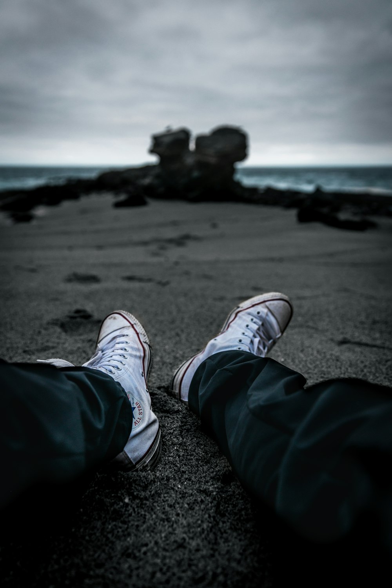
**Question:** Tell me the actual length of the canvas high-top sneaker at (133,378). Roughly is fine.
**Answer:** 29 centimeters

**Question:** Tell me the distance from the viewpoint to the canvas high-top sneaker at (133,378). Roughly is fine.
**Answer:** 73 centimeters

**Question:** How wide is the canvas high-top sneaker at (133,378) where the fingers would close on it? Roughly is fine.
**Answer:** 12 centimeters

